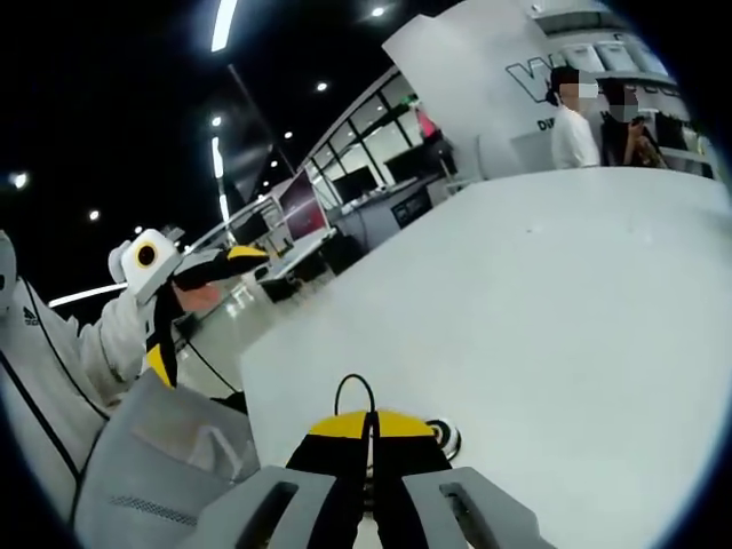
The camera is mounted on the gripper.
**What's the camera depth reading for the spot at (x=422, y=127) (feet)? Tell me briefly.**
Approximately 7 feet.

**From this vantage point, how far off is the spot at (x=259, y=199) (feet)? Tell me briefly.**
Somewhere near 16 feet.

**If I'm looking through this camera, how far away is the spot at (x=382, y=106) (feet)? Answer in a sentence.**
Its depth is about 9 feet.

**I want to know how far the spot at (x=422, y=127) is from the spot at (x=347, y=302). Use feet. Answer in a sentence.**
The distance is about 8 feet.

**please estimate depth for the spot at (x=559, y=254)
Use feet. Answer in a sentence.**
The depth is 1 foot.

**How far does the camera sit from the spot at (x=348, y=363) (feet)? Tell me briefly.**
1 foot from the camera.

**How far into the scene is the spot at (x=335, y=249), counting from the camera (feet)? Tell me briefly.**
10 feet from the camera.

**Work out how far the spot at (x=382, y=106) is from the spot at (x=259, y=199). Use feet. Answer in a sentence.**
I get 11 feet.

